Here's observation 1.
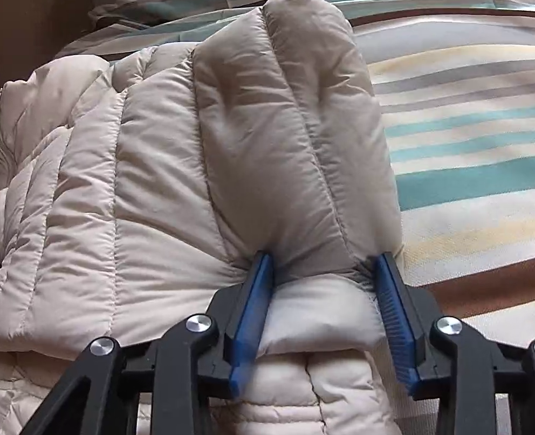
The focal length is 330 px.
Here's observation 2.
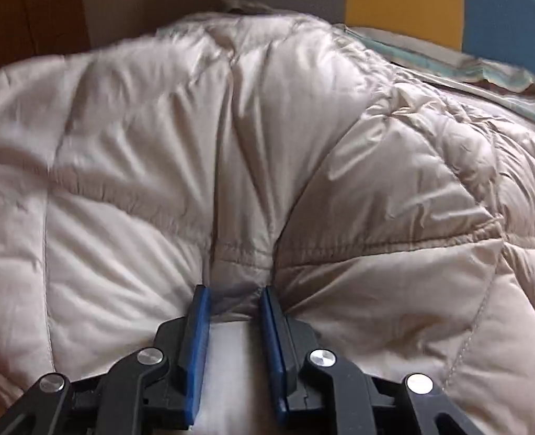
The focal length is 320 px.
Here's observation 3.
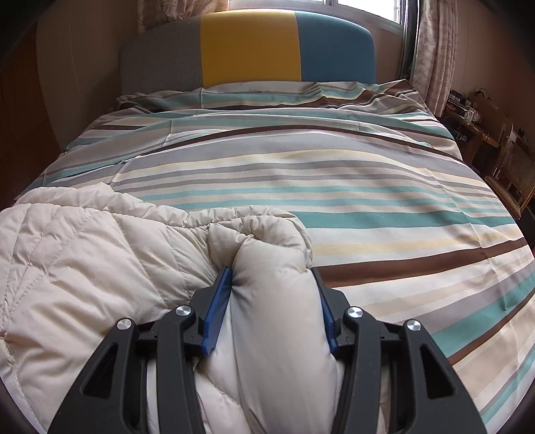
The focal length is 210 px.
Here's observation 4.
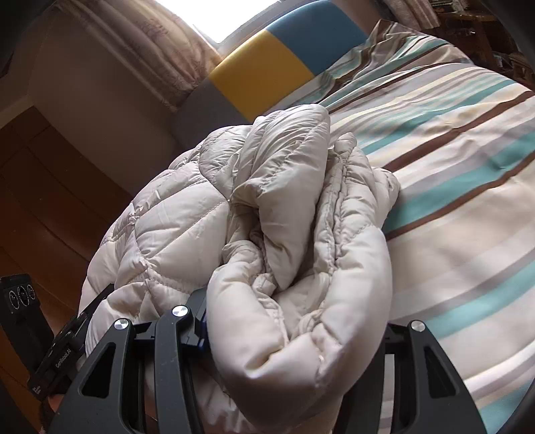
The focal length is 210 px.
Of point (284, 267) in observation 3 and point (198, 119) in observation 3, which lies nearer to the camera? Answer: It looks like point (284, 267) in observation 3 is nearer.
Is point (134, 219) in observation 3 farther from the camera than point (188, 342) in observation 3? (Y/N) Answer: Y
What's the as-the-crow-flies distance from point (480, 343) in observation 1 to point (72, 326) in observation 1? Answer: They're about 13.6 cm apart.
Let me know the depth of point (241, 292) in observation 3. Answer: About 9.7 cm.
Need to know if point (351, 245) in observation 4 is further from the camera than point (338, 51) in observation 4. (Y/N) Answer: N
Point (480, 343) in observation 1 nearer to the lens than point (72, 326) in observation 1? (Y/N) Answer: Y
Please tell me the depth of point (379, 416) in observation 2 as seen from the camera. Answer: Around 6.1 cm.
